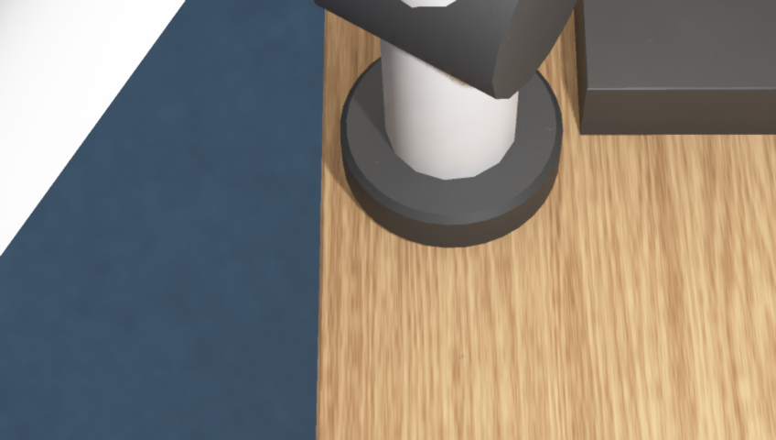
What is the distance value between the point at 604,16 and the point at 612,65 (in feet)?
0.11

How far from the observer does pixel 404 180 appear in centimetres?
85.8

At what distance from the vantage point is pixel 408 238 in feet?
2.86

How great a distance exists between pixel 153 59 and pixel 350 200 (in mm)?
1195

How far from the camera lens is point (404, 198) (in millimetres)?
852

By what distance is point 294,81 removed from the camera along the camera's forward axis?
2.01m

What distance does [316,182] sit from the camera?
1940 mm

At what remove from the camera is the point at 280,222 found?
1.92 m

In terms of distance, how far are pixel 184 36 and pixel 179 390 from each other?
0.50 meters

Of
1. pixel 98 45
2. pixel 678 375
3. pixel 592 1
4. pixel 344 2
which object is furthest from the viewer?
pixel 592 1

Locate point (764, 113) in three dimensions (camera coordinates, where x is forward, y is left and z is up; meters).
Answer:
(0.884, -0.213, 0.060)

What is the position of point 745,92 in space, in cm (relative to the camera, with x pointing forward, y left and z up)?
(86.6, -19.8, 7.1)

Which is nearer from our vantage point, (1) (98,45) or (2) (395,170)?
(1) (98,45)

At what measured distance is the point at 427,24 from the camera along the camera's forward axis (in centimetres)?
71.5

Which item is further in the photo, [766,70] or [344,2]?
[766,70]

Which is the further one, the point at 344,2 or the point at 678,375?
the point at 678,375

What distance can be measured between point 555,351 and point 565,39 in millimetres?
204

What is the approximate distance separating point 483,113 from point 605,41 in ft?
0.37

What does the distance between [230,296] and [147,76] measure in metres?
0.34

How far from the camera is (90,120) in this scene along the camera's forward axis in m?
0.45

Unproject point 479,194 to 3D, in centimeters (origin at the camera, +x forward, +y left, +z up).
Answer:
(85.2, -5.0, 1.4)

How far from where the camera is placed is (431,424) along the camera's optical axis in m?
0.83

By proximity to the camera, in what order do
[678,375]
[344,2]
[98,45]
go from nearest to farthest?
[98,45]
[344,2]
[678,375]
